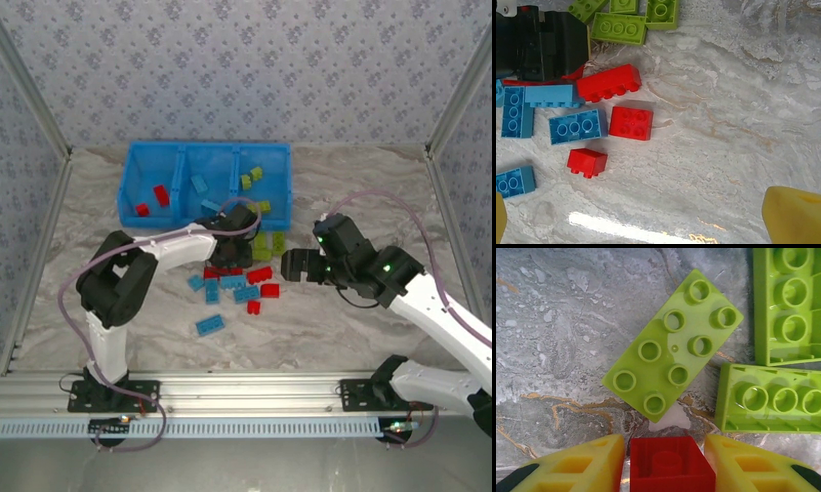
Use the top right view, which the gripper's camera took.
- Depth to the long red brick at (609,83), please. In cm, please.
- 28.2 centimetres.
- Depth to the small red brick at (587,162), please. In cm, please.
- 28.0 centimetres.
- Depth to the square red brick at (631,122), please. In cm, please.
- 28.3 centimetres.
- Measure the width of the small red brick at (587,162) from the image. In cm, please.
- 2.8 centimetres.
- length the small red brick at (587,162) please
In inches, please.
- 1.6 inches.
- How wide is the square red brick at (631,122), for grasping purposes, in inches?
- 1.7 inches.
